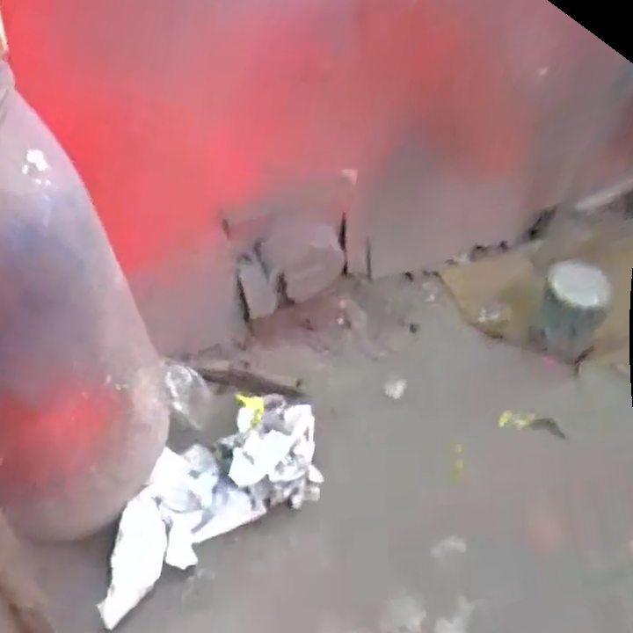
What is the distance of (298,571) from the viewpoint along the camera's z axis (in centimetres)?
125.8

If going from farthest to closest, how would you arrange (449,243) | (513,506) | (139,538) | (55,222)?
(449,243) > (513,506) > (139,538) > (55,222)

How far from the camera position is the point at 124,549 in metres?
1.252

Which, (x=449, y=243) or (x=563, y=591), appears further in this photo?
(x=449, y=243)

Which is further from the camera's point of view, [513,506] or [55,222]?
[513,506]

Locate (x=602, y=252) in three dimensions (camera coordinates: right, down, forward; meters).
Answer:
(0.789, -0.176, 1.723)

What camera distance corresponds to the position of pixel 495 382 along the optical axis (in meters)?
1.544

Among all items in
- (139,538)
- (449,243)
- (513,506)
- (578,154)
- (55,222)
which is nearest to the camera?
(55,222)

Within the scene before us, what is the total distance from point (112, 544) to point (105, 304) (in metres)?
0.520

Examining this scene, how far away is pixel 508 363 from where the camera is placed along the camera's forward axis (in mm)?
1569

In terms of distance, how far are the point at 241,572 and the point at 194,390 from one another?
42.4cm

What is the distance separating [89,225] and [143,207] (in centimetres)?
82.7

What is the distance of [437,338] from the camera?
5.314ft

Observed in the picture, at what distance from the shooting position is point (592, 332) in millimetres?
1510

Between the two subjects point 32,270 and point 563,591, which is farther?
point 563,591

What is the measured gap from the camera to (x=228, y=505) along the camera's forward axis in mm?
1344

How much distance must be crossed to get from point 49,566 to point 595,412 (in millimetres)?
1214

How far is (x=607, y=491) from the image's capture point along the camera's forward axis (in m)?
1.366

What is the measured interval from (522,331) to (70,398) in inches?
41.90

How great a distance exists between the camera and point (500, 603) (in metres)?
1.344

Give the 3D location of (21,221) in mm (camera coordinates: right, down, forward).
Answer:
(-413, -132, 874)

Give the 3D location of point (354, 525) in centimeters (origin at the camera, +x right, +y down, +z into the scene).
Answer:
(8.3, 45.4, 135.8)

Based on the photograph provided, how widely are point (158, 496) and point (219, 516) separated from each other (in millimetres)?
136
